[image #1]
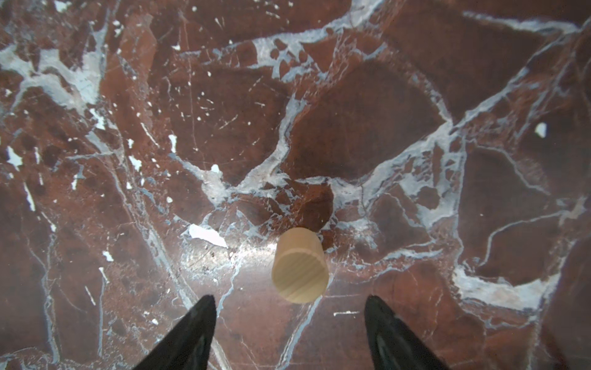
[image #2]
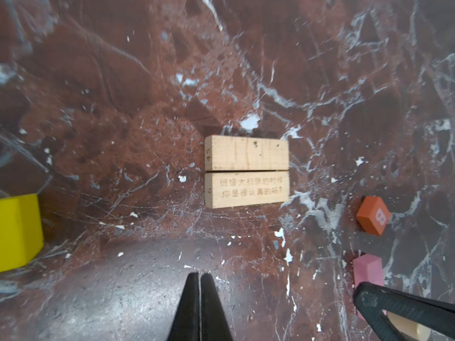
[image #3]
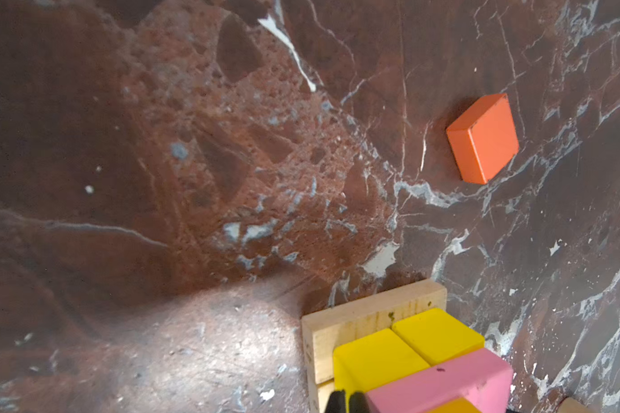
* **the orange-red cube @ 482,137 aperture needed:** 3 centimeters
